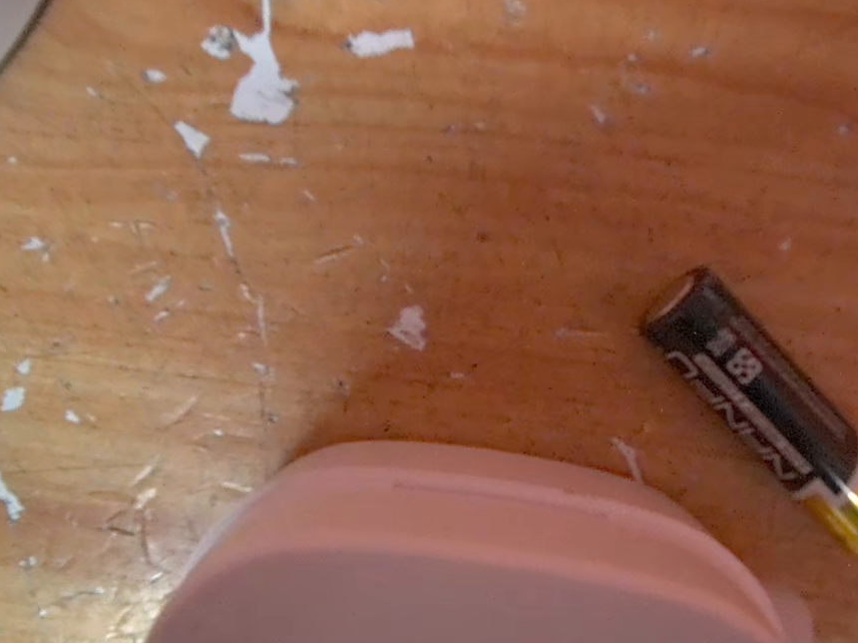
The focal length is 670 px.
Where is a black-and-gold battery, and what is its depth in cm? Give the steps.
Position in the image: (738, 369)
Endpoints: (751, 447), (816, 388)
Apparent span = sqrt((816 - 751)**2 + (447 - 388)**2) = 88 px
Physical span ~ 1.2 cm
Depth = focal length * physical span / apparent span = 670 * 1.2 / 88 = 9.1 cm
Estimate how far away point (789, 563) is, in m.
0.117
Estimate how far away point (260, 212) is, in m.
0.113
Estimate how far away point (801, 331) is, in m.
0.112
